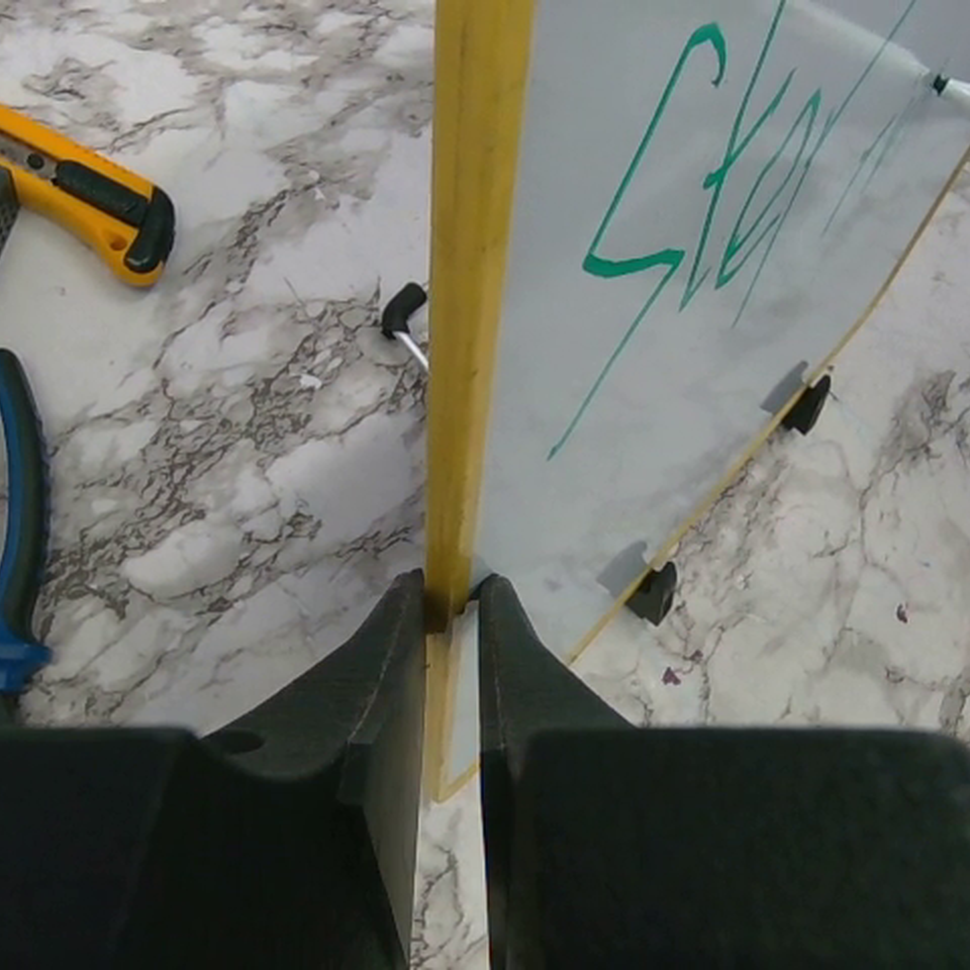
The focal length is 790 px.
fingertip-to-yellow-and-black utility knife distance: 0.22m
